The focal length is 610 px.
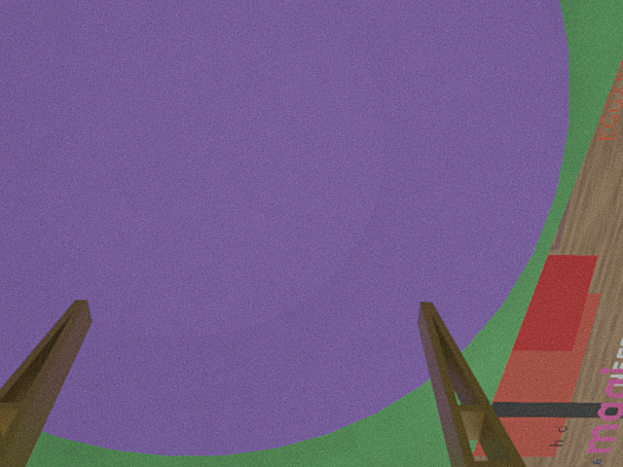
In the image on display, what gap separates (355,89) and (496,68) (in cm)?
4.3

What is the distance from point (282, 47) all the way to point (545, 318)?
145 millimetres

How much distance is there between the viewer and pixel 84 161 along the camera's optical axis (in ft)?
0.672

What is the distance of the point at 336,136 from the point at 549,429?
6.59 inches

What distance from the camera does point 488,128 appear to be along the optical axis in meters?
0.191

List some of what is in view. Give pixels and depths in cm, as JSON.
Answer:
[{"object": "plate", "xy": [266, 201], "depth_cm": 21.2}]

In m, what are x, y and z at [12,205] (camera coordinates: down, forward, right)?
(-0.010, 0.213, -0.104)

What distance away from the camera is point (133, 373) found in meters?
0.243

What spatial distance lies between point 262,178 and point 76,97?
64 mm

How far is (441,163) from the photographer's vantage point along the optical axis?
199 millimetres

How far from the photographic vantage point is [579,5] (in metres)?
0.184

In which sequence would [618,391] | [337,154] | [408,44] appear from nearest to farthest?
[408,44], [337,154], [618,391]

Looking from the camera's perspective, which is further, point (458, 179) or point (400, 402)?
point (400, 402)

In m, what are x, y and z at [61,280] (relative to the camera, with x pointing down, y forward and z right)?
(0.018, 0.228, -0.093)

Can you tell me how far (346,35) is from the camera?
185 mm

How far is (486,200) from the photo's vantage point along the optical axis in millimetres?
203

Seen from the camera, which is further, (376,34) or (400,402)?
(400,402)

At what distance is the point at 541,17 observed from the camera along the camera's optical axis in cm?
17.3
